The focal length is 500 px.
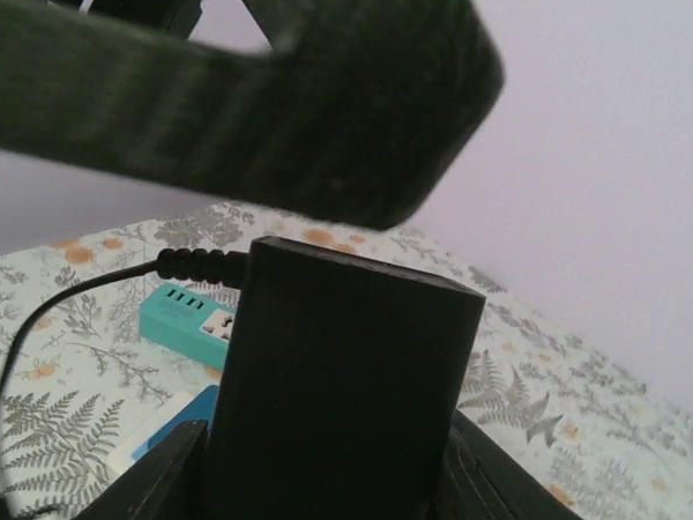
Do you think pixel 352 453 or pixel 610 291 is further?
pixel 610 291

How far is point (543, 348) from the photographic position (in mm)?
570

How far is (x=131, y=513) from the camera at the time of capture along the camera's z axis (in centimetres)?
6.6

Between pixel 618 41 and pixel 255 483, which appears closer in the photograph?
pixel 255 483

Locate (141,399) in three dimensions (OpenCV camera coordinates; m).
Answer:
(-0.169, 0.115, 0.395)

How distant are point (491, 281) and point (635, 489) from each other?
28.2cm

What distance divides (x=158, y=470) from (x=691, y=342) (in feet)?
1.903

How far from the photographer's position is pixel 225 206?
2.167 ft

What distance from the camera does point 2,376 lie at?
1.241 ft

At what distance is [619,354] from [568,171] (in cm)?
21.1

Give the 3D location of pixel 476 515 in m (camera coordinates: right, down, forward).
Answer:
(0.018, 0.035, 0.068)

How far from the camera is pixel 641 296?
0.538 m

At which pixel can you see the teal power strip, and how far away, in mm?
(186, 318), 437 mm

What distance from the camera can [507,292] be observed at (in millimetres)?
645

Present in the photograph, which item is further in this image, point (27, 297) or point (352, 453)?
point (27, 297)

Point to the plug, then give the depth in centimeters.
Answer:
(344,379), 7.1 centimeters

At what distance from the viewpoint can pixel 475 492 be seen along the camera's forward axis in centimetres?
7.1

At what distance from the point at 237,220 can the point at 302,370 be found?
0.590 m

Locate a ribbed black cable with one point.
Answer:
[188,264]

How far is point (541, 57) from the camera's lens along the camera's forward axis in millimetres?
542
